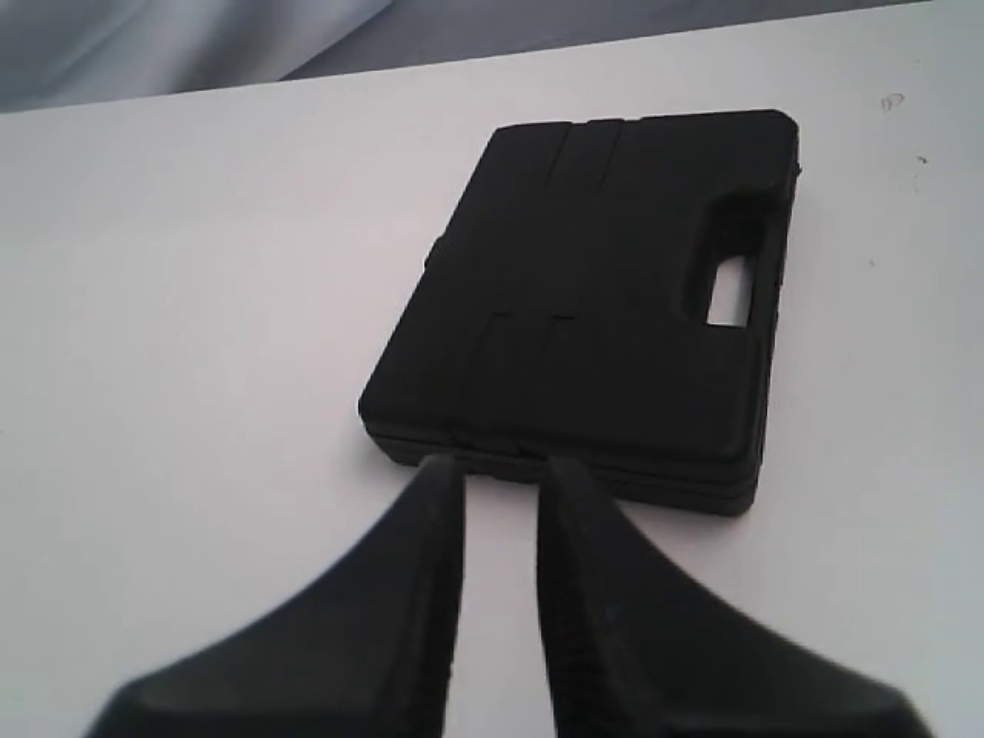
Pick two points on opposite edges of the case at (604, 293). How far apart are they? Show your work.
Physical size ≈ 21.6 cm
Edge pixels: (425, 270), (777, 316)
Size in pixels = √((777 - 425)² + (316 - 270)²) = 355 px
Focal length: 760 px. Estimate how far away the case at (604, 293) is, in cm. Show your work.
Distance from the camera = focal length × physical size / size in pixels = 760 × 21.6 / 355 = 46.2 cm
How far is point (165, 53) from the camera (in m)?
1.15
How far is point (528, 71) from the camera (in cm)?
72.5
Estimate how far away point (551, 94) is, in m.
0.69
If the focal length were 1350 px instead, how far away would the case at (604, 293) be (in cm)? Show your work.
Distance from the camera = focal length × physical size / size in pixels = 1350 × 21.6 / 355 = 82.1 cm
